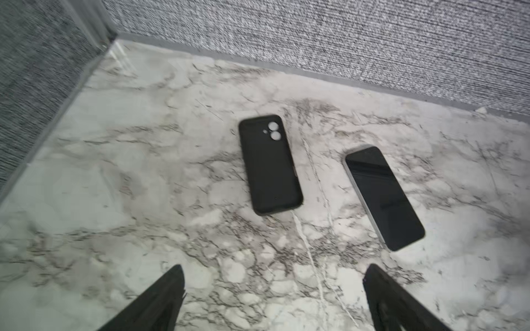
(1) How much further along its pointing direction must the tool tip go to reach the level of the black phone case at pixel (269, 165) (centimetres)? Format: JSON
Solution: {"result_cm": 19.4}
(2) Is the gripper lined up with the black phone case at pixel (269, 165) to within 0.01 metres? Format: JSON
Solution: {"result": false}
